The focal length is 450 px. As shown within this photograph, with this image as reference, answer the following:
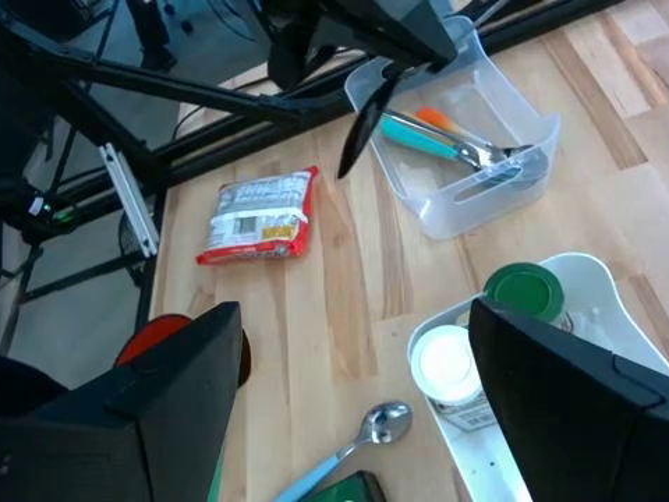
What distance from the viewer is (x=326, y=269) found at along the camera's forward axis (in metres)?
0.468

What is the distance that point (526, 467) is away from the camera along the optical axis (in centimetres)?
9.3

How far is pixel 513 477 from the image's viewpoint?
31.6 cm

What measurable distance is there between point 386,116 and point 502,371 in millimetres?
435

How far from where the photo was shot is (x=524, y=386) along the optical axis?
90 millimetres

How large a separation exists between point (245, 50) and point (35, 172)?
1656mm

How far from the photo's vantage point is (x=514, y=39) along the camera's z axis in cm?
50.7

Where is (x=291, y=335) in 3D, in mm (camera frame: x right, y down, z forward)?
(-42, 83, 446)

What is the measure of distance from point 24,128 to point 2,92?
0.236m

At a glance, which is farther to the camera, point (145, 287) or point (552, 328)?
point (145, 287)

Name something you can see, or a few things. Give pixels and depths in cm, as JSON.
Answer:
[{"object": "green-lidded jar", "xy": [523, 292], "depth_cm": 26.4}, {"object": "white-lidded jar", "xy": [446, 361], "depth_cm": 26.3}]

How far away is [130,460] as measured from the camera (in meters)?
0.056

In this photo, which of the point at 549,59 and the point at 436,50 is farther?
the point at 549,59

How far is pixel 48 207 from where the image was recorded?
0.708m

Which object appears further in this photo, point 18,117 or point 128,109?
point 18,117

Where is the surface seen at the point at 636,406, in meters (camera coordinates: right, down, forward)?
(0.042, 0.021, 0.063)

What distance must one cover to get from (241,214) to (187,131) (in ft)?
0.877

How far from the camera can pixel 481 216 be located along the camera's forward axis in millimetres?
410
